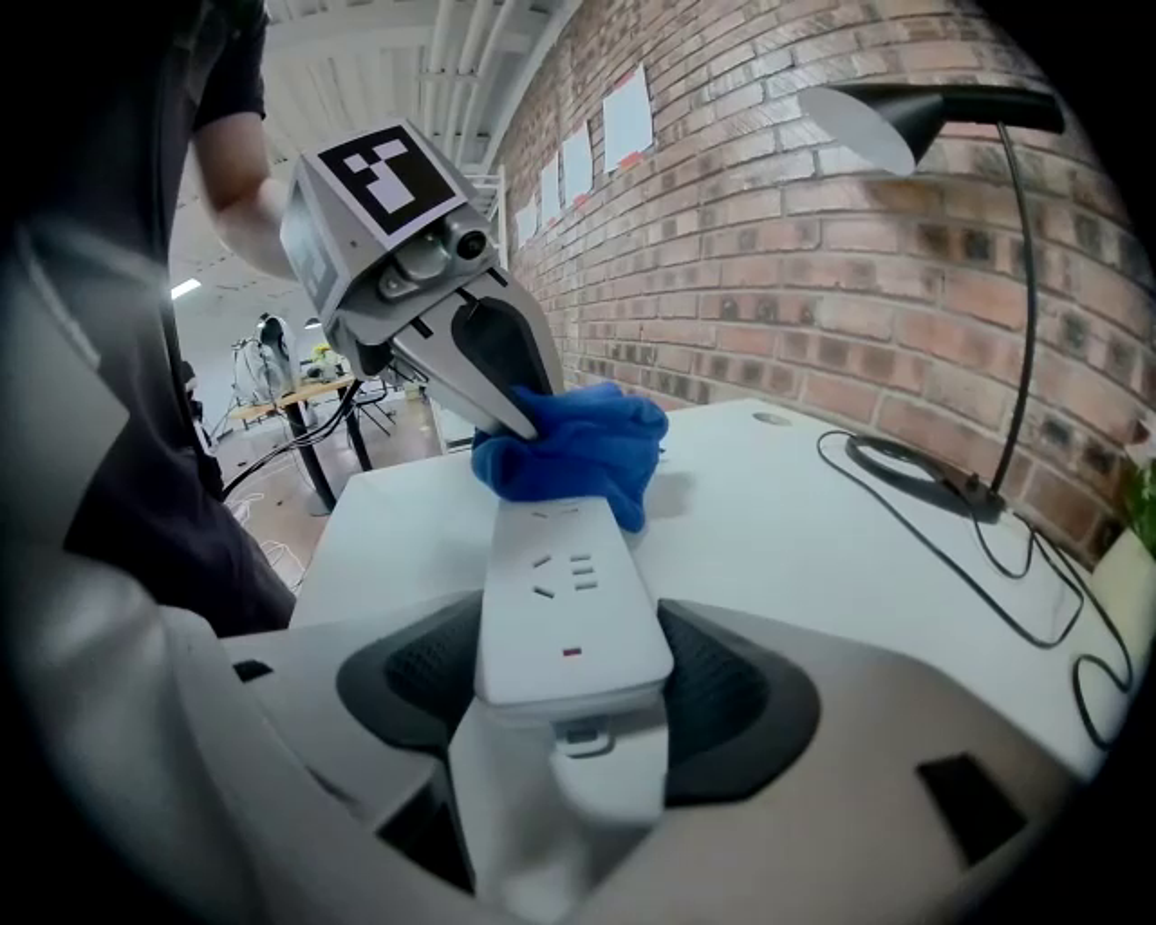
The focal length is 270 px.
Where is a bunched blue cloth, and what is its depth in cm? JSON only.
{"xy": [568, 452], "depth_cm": 14.9}
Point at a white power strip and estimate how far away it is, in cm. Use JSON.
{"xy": [564, 584], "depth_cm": 9.3}
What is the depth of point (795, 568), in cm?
12.1
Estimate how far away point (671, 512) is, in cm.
17.4
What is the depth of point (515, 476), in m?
0.15
